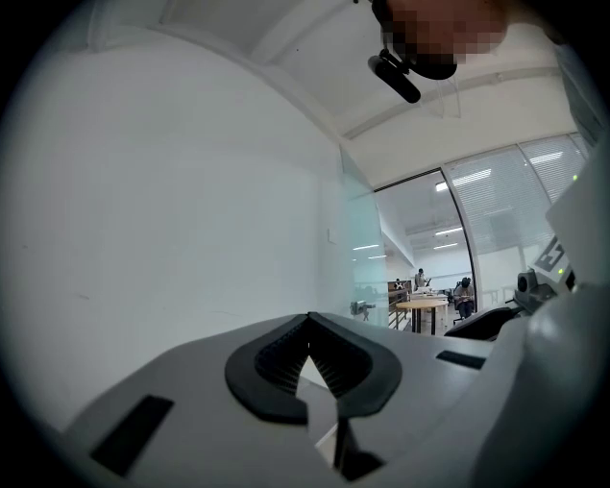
<question>How far is point (316, 225) from where the picture was taken?
[1] 834 mm
[2] 420 mm</question>
<answer>[1]</answer>
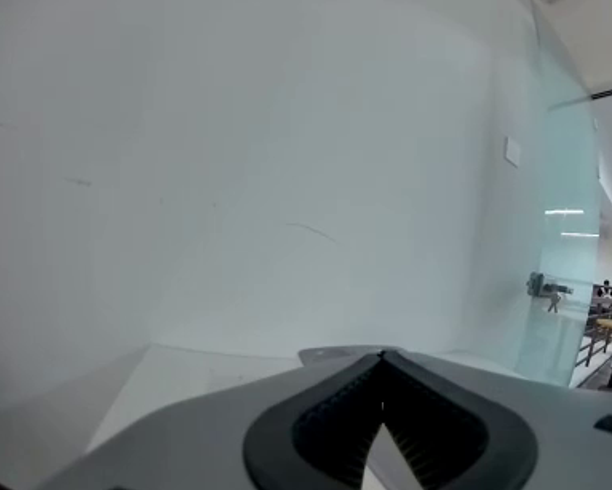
<question>How far is point (472, 206) from where the picture was taken?
[1] 1128 mm
[2] 551 mm</question>
<answer>[2]</answer>
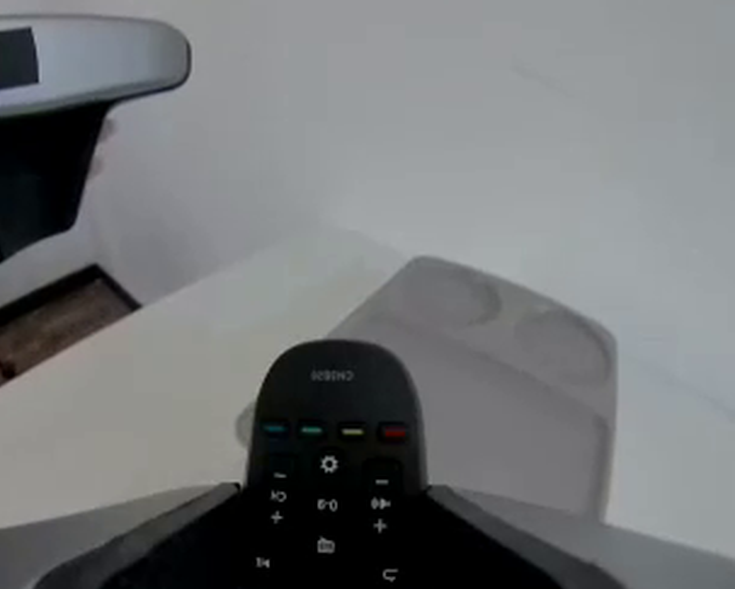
<question>How far is point (122, 243) from where the picture was taken?
[1] 1181 mm
[2] 1930 mm
[3] 3156 mm
[4] 5160 mm</question>
<answer>[1]</answer>
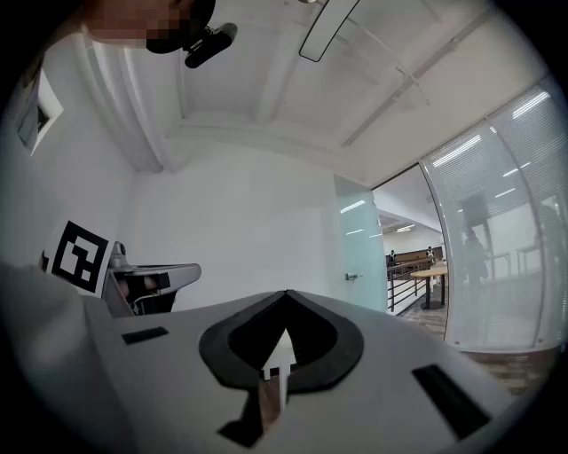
<question>How far is point (234, 195) from where the picture was taken?
[1] 1276 mm
[2] 2490 mm</question>
<answer>[1]</answer>
